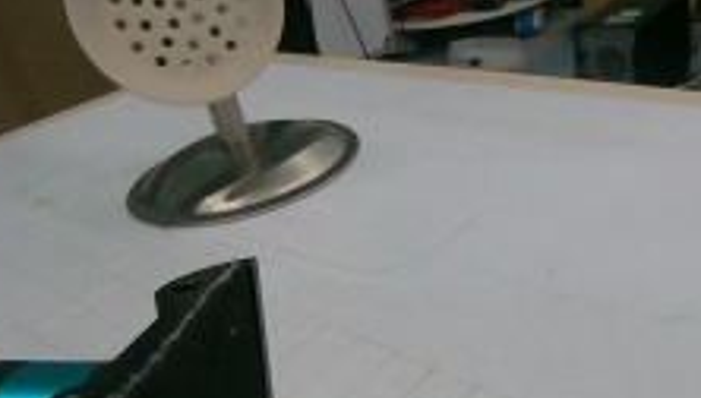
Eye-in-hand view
[request] What's the distance to pixel (509, 7) from the camera position? (in inches) Roughly is fine.
[reply] 115
[request] What's the distance to pixel (408, 162) from the camera position? (in inches) Roughly is fine.
[reply] 16
[request] What's the distance to pixel (607, 115) from the camera position? (in inches) Roughly is fine.
[reply] 16
[request] What's the distance to pixel (389, 289) from the camera position? (in inches) Roughly is fine.
[reply] 12
[request] What's the distance to pixel (127, 216) from the camera position? (in inches) Roughly is fine.
[reply] 17
[request] What's the distance to pixel (686, 23) from the camera position? (in inches) Roughly is fine.
[reply] 70
